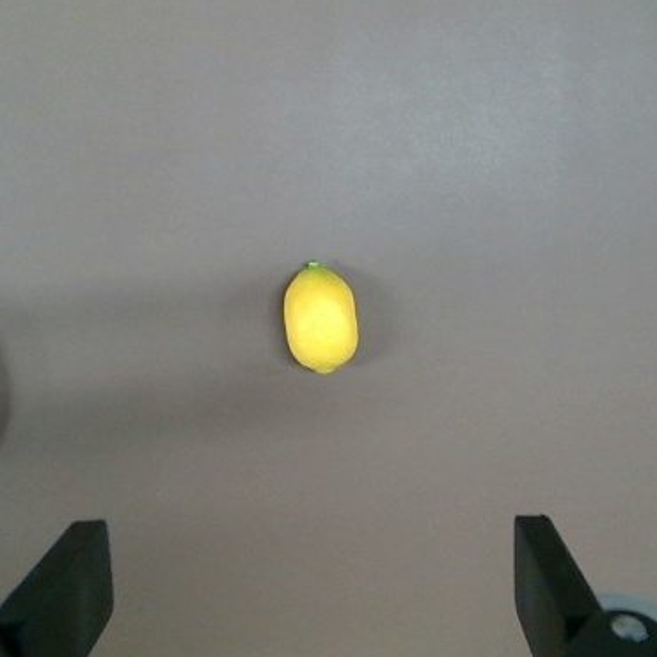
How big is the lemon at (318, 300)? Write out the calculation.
True span ≈ 9.3 cm
Opposite edges: (315, 261), (325, 374)
Span in pixels = √((325 - 315)² + (374 - 261)²) = 113 px
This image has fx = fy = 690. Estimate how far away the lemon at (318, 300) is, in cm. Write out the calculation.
Distance = focal length × true span / span in pixels = 690 × 9.3 / 113 = 56.8 cm
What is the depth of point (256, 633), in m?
0.640
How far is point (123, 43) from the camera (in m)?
0.573
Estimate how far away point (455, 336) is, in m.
0.610
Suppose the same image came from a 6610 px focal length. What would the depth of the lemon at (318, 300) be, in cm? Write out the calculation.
Distance = focal length × true span / span in pixels = 6610 × 9.3 / 113 = 544.0 cm
